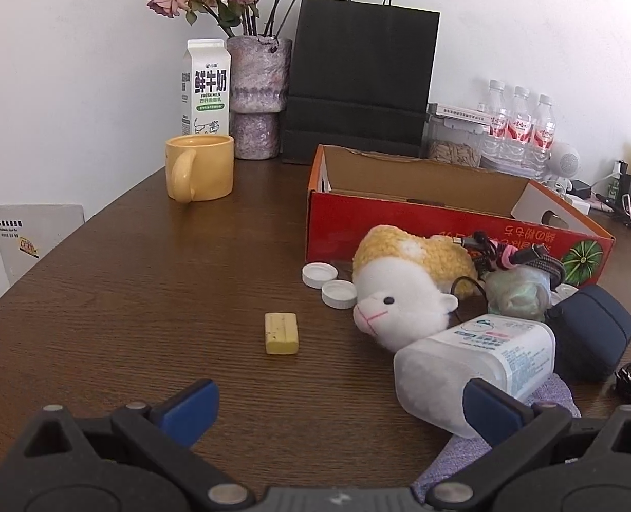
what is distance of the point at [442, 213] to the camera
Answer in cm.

32.2 centimeters

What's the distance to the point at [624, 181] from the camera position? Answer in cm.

71.6 centimeters

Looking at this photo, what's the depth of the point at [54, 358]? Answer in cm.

21.8 centimeters

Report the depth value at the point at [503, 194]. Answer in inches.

21.1 inches

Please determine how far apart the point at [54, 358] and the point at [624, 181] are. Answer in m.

1.105 meters

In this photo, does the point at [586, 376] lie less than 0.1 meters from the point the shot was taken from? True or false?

False

